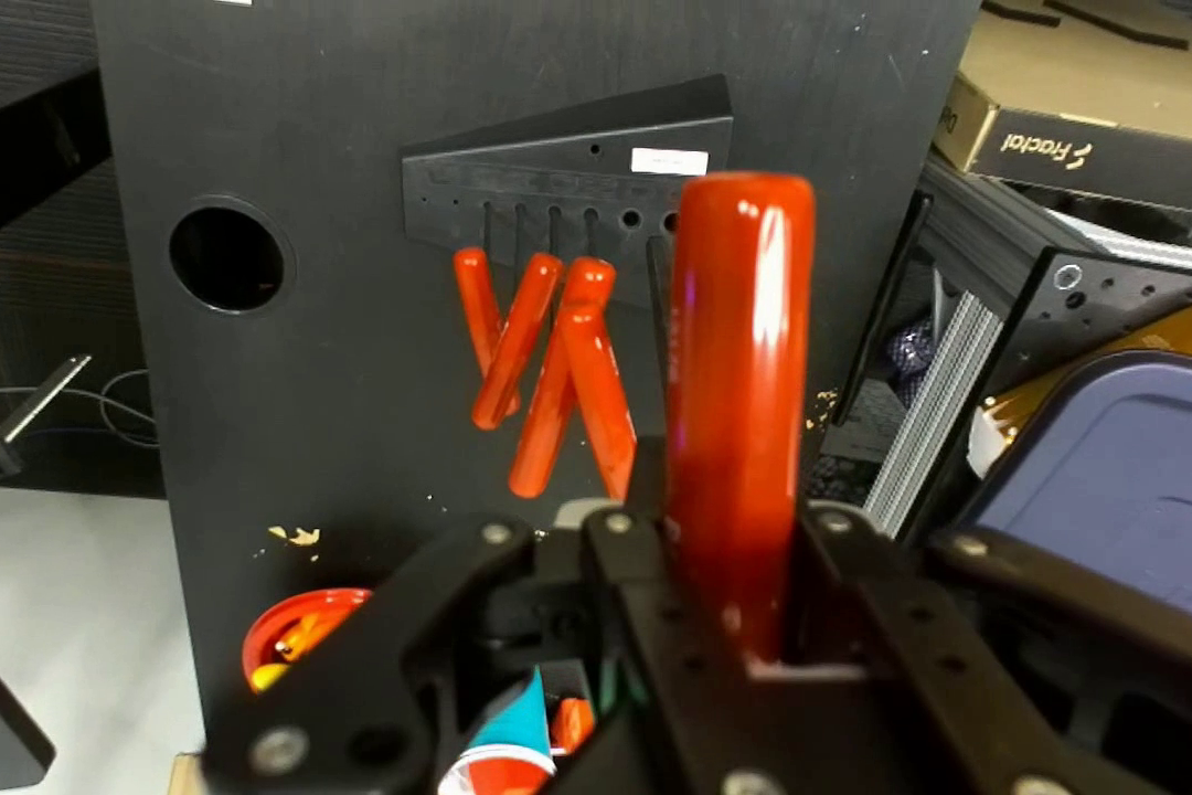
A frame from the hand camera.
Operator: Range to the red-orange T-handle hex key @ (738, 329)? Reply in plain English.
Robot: The red-orange T-handle hex key @ (738, 329) appears at a camera distance of 4.8 inches.
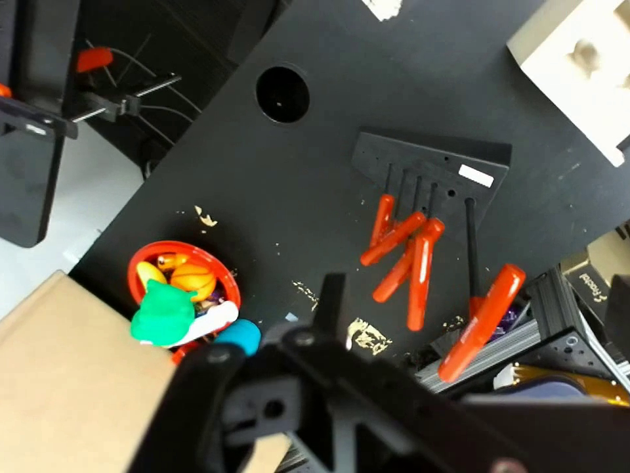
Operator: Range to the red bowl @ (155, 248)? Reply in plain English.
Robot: The red bowl @ (155, 248) appears at a camera distance of 28.3 inches.
